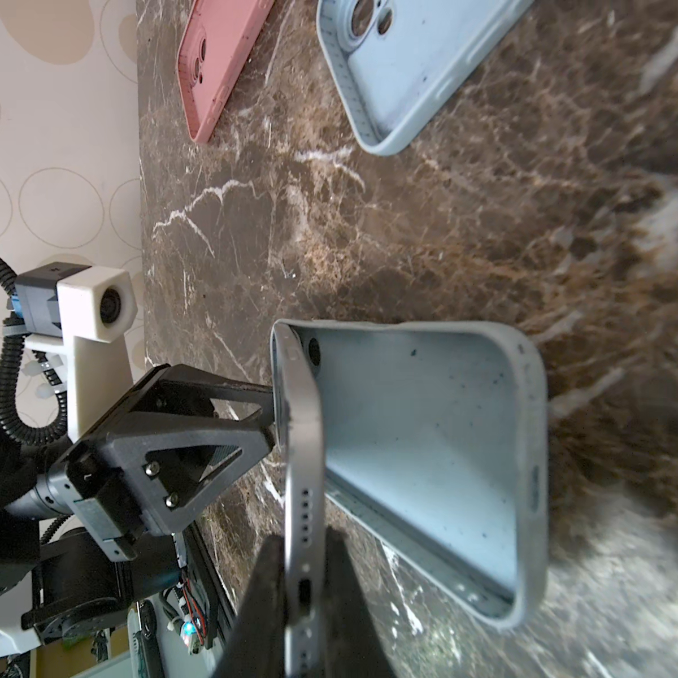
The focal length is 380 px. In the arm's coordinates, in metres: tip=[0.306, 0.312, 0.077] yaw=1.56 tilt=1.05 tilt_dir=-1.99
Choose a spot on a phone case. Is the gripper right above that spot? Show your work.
Phone case: at (224, 24)
Where the gripper would land: (464, 483)
Offset right in the image ≈ -0.184 m
Offset up in the image ≈ 0.226 m
Image right, in the arm's axes = (cos(yaw), sin(yaw)) = (cos(1.56), sin(1.56)) = (0.011, 1.000)
Image up, in the arm's axes = (-sin(yaw), cos(yaw)) = (-1.000, 0.011)
Move = offset right × image right + offset up × image up = -0.184 × (0.011, 1.000) + 0.226 × (-1.000, 0.011) = (-0.228, -0.182) m
New position = tip + move = (0.306, 0.312) + (-0.228, -0.182) = (0.078, 0.130) m
Distance to move = √((-0.228)² + (-0.182)²) = 0.292 m
Lined up (within 0.02 m)? 0.292 ≥ 0.02, so no
